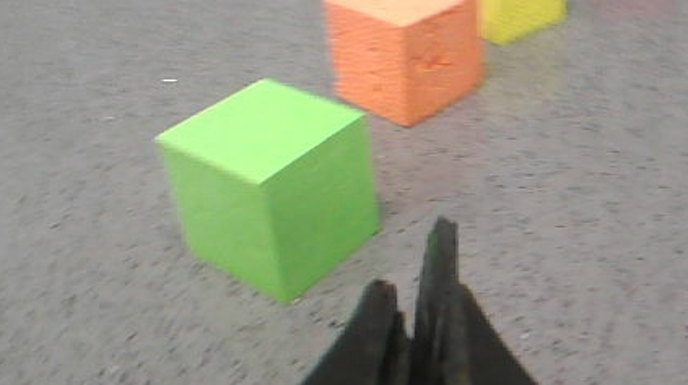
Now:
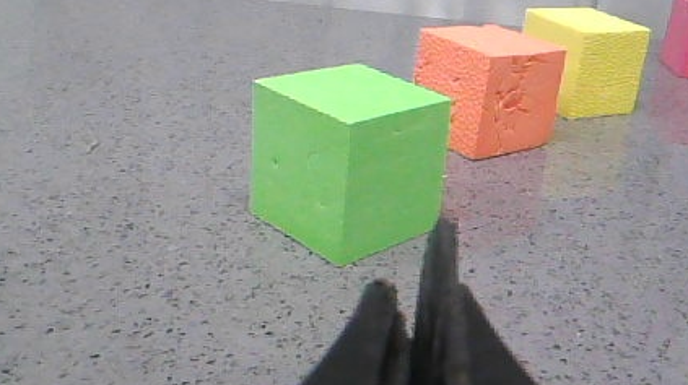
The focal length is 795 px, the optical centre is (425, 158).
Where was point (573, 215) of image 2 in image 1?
[511, 179]
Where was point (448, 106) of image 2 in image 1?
[361, 121]
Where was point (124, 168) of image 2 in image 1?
[56, 221]
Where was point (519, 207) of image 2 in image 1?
[457, 180]
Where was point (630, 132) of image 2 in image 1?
[562, 47]
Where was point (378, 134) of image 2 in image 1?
[295, 178]
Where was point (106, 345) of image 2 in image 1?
out of view
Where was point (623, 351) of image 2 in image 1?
[568, 348]
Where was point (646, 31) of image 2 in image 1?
out of view
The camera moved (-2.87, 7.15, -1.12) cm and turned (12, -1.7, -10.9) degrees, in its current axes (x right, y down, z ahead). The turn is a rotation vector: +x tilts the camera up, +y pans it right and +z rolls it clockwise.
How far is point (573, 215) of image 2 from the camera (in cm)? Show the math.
Same point in image 1: (511, 179)
Lens distortion: small
With the camera's turn undone = (511, 179) rotated by (-12, 1.7, 10.9) degrees = (516, 367)
Shift in y = 367 - 215 = 152 px
Pixels from centre = 367 - 158 = 209 px
Depth = (focal length · move down - pixels from centre · move ahead) / shift = (795 · 7.15 - 209 · (-1.12)) / 152 = (5684.25 - (-234.08)) / 152 = 5918.33 / 152 = 38.9 cm
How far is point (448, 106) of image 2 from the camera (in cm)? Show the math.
Same point in image 1: (361, 121)
Lens distortion: small
With the camera's turn undone = (361, 121) rotated by (-12, 1.7, 10.9) degrees = (376, 278)
Shift in y = 278 - 106 = 172 px
Pixels from centre = 278 - 158 = 120 px
Depth = (focal length · move down - pixels from centre · move ahead) / shift = (795 · 7.15 - 120 · (-1.12)) / 172 = (5684.25 - (-134.4)) / 172 = 5818.65 / 172 = 33.8 cm
